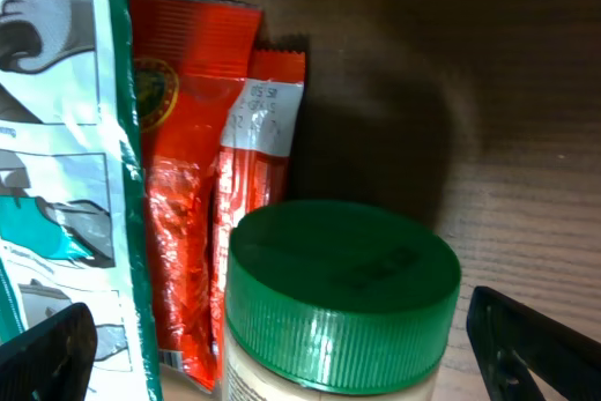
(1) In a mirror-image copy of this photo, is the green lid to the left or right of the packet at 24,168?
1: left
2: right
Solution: 1
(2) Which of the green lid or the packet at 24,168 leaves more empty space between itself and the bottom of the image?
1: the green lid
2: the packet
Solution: 2
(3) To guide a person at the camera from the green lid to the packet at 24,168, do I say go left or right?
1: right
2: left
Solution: 2
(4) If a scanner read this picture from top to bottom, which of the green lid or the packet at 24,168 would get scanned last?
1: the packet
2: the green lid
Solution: 2
